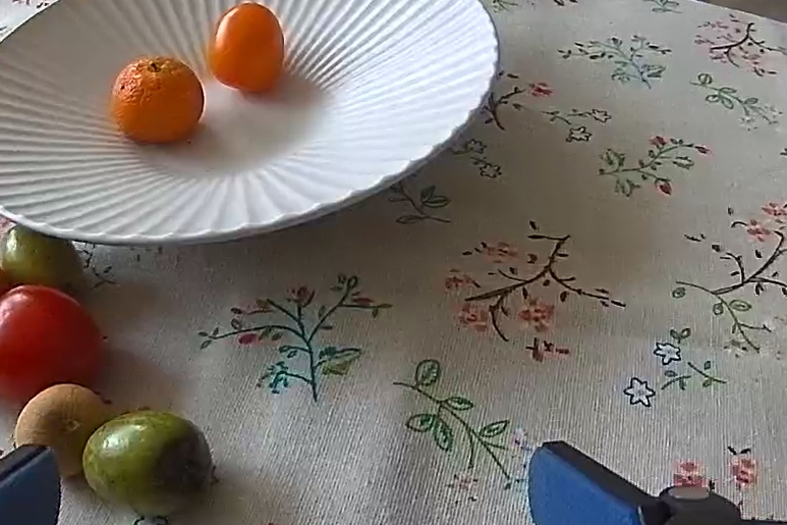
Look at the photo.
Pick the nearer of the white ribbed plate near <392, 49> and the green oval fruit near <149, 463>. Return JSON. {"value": "green oval fruit"}
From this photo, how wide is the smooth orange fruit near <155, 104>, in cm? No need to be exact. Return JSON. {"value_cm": 4}
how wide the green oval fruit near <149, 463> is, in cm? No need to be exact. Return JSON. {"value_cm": 3}
